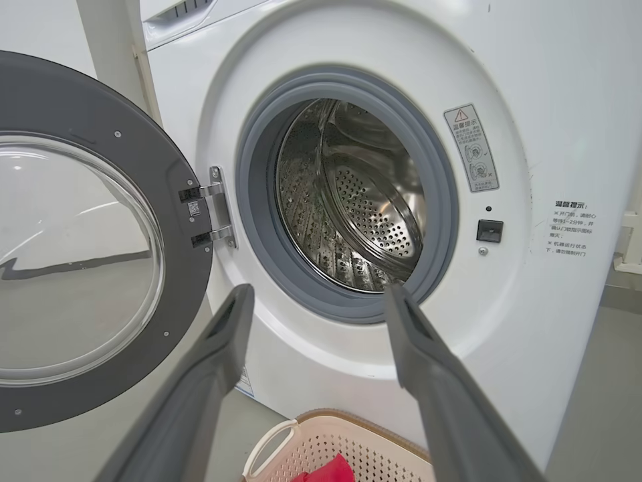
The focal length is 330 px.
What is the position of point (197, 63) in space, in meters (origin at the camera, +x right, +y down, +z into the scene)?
(-0.166, -0.237, 0.452)

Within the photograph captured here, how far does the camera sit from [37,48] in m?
1.141

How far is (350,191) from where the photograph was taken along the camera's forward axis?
0.755 m

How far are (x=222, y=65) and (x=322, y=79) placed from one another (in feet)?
0.486

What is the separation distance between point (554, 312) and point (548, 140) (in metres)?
0.149

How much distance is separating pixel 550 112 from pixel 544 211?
76 millimetres

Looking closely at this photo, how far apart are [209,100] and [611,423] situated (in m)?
0.892

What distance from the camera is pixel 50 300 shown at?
1.284ft

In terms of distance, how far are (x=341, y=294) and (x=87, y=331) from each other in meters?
0.362

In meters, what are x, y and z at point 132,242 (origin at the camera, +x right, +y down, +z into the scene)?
(-0.258, 0.002, 0.440)

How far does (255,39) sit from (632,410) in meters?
0.914

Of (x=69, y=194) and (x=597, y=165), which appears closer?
(x=597, y=165)

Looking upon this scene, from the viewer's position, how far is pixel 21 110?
0.347 m

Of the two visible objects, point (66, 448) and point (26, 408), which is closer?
point (26, 408)

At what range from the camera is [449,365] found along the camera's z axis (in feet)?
0.239

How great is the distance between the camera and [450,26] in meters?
0.277

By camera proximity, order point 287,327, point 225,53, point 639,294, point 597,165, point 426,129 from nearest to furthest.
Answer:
point 597,165, point 426,129, point 225,53, point 287,327, point 639,294

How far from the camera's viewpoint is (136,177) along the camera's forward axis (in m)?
0.433

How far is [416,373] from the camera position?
7.8 centimetres

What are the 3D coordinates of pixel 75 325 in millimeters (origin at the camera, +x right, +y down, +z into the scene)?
(-325, 111, 411)

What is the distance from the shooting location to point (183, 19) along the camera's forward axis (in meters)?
0.444

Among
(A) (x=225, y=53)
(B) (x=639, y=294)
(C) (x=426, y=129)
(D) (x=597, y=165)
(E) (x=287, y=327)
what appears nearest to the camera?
(D) (x=597, y=165)

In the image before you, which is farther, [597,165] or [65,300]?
[65,300]
